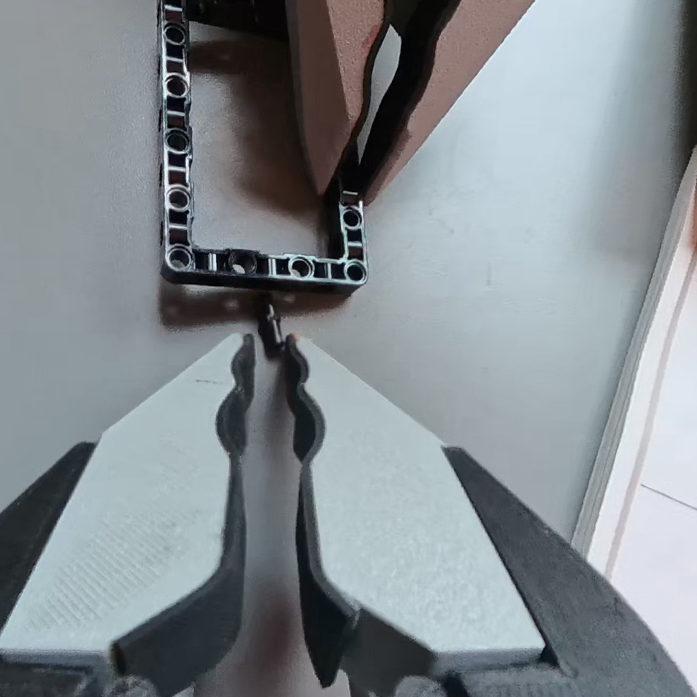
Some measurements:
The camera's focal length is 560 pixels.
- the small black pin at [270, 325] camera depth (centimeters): 15
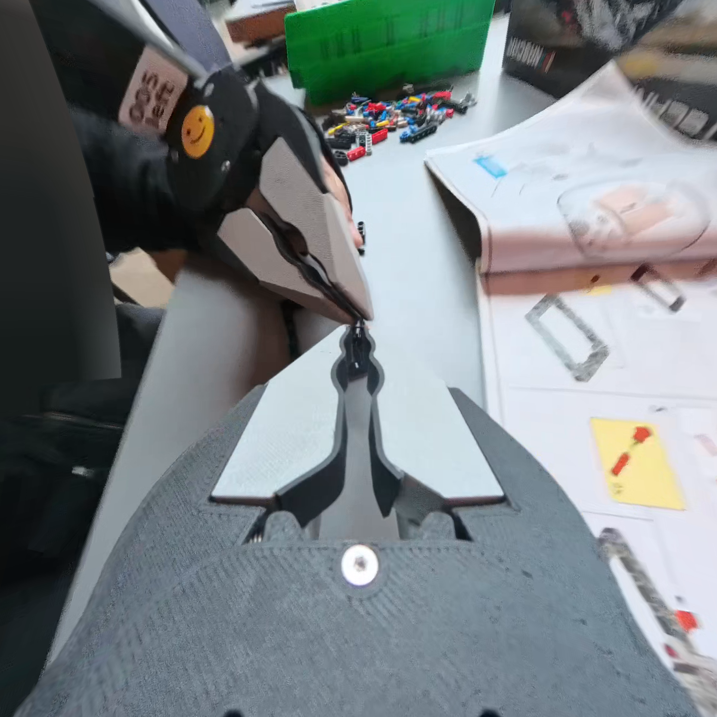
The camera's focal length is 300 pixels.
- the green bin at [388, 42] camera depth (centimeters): 42
